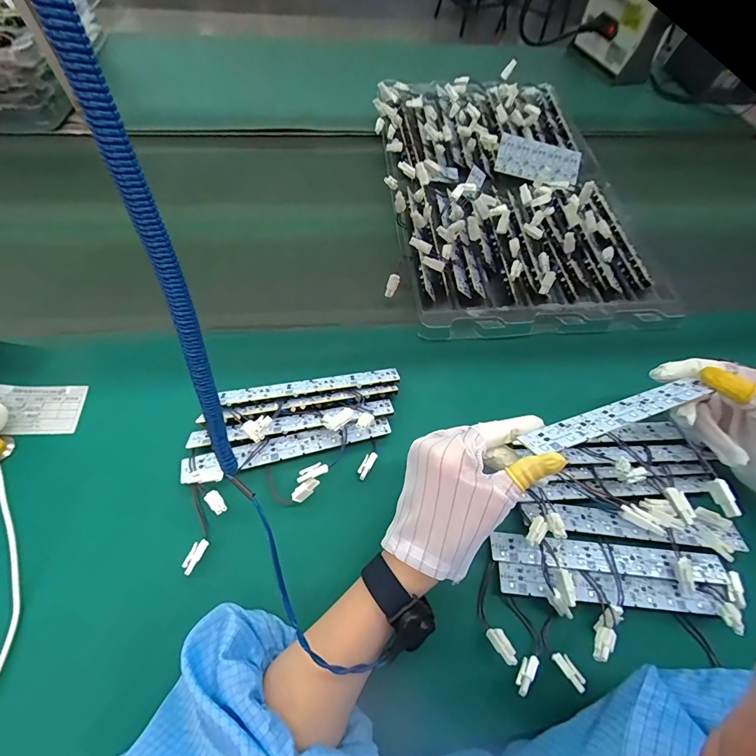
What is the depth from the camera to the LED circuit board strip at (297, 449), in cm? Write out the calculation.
Opposite edges: (179, 475), (390, 427)
Real size across the view ≈ 20.2 cm
Size in the image = √((390 − 179)² + (475 − 427)²) = 216 px
Focal length ≈ 380 px
Depth = focal length × real size ÷ size in the image = 380 × 20.2 ÷ 216 = 35.5 cm
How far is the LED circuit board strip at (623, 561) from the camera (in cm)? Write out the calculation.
Opposite edges: (490, 546), (727, 571)
Real size across the view ≈ 20.2 cm
Size in the image = √((727 − 490)² + (571 − 546)²) = 238 px
Depth = focal length × real size ÷ size in the image = 380 × 20.2 ÷ 238 = 32.3 cm
